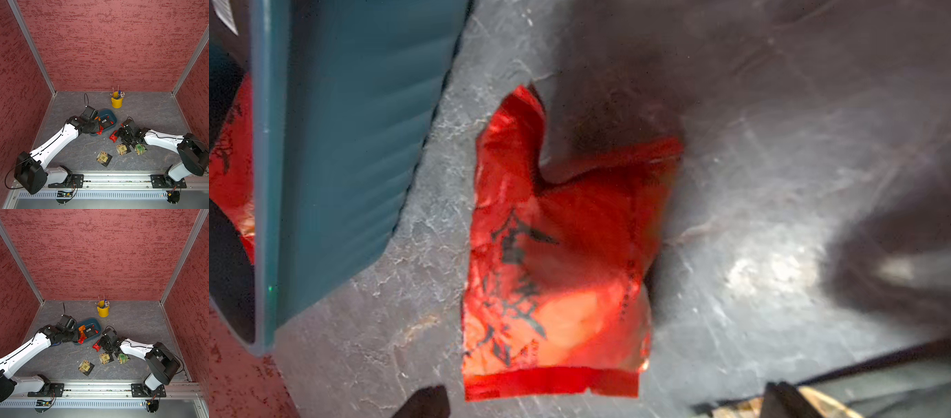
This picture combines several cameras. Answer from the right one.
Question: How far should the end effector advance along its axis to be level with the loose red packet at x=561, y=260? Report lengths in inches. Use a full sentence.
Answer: Measured along the approach axis, the fingertips are short of the loose red packet at x=561, y=260 by 0.7 in.

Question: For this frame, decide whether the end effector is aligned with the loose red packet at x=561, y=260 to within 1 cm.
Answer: No

